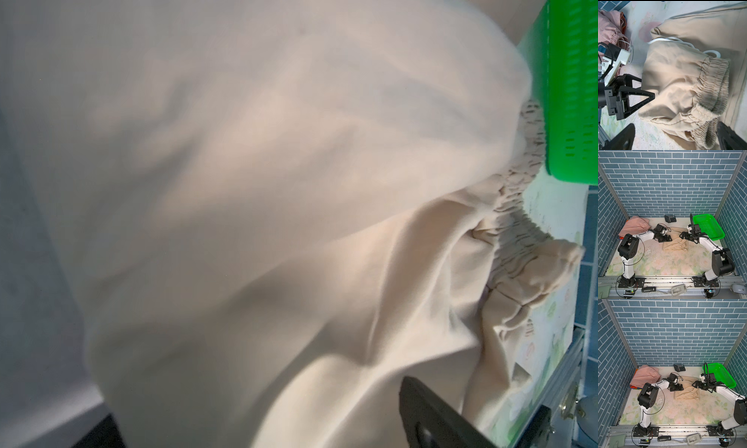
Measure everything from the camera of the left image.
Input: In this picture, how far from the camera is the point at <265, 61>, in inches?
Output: Around 2.9 in
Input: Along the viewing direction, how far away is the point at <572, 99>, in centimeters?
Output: Around 25.5 cm
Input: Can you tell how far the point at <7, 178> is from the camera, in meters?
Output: Around 0.064 m
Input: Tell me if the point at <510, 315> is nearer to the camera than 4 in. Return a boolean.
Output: False
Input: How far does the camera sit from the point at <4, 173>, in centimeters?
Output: Around 6.4 cm
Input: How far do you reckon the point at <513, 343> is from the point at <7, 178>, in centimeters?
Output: Around 31.6 cm
